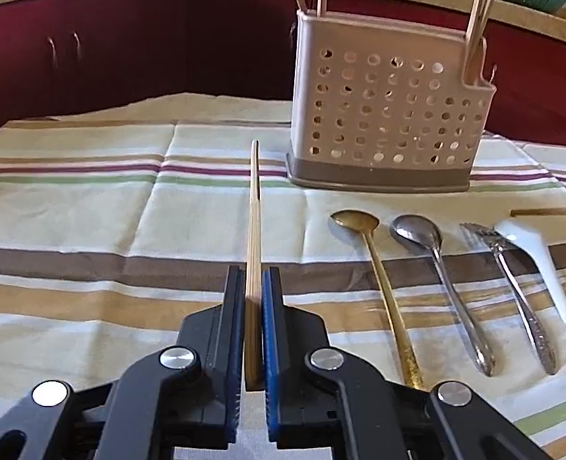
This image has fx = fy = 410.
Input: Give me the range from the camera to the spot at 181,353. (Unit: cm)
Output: 8.1 cm
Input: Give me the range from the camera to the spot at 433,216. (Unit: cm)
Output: 33.2 cm
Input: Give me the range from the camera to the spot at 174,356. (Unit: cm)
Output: 7.9 cm
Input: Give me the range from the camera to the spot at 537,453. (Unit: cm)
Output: 5.3 cm
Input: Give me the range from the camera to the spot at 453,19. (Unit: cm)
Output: 62.8 cm
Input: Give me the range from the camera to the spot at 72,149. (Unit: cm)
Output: 37.5 cm
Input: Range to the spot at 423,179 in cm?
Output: 35.7 cm
